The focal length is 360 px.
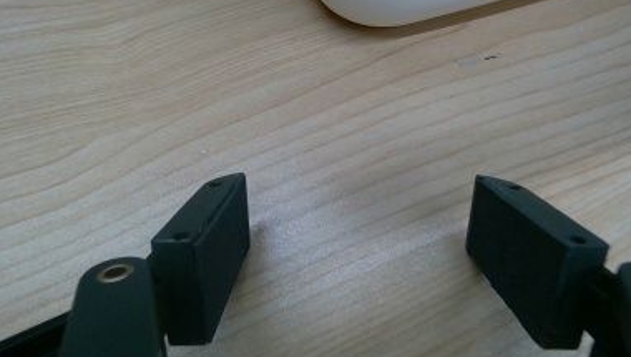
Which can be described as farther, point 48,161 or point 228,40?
point 228,40

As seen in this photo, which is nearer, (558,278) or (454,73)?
(558,278)

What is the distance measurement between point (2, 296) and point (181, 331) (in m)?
0.072

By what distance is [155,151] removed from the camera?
12.5cm

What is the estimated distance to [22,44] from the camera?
0.152 metres

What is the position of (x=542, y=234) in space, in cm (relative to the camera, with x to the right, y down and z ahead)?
(4.2, 1.1, 6.6)

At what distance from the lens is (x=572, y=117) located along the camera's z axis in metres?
0.129

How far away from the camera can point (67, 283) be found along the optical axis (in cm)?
10.3

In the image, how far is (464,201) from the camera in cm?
11.4

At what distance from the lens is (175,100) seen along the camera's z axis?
0.136 m

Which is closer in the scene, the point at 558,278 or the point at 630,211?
the point at 558,278

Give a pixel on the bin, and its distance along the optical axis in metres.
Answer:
(402, 0), 0.135 metres

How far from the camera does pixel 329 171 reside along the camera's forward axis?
12.0 cm

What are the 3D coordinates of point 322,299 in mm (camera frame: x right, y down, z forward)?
(2, 34, 101)

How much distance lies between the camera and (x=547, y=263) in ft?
0.213

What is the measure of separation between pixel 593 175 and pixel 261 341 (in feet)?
0.387

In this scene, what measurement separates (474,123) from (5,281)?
155 mm

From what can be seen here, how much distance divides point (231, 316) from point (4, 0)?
18.0 cm
